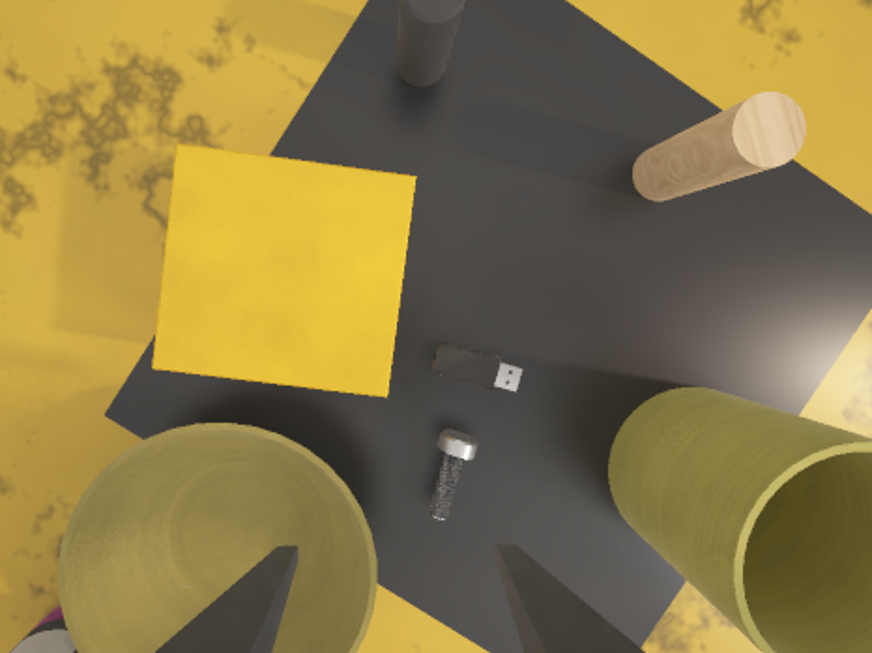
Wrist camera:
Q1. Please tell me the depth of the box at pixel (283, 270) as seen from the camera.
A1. Looks like 192 mm.

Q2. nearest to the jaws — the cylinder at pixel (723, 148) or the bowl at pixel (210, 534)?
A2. The answer is the bowl.

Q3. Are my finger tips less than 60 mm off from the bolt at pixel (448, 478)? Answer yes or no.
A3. no

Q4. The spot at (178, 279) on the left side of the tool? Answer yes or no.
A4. yes

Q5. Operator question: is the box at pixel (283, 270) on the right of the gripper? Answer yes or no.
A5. no

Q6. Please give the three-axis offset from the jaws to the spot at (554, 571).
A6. Move 83 mm to the right, 84 mm down and 122 mm forward.

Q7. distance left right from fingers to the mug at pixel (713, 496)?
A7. Best guess: 117 mm to the right.

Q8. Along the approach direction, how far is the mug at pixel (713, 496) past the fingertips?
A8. I'd say 52 mm.

